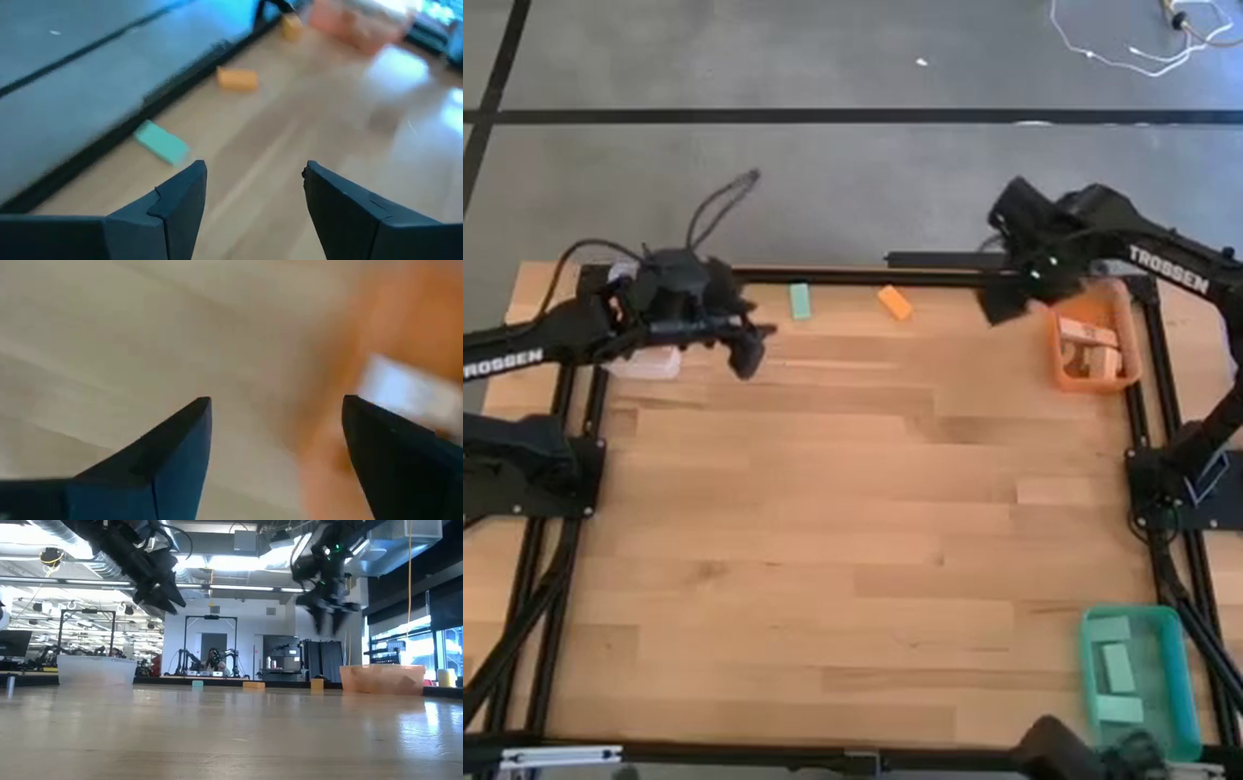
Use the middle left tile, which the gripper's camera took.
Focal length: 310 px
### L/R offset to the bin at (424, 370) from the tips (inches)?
Right: 4.9 inches.

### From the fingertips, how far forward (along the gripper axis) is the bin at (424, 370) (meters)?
~0.131 meters.

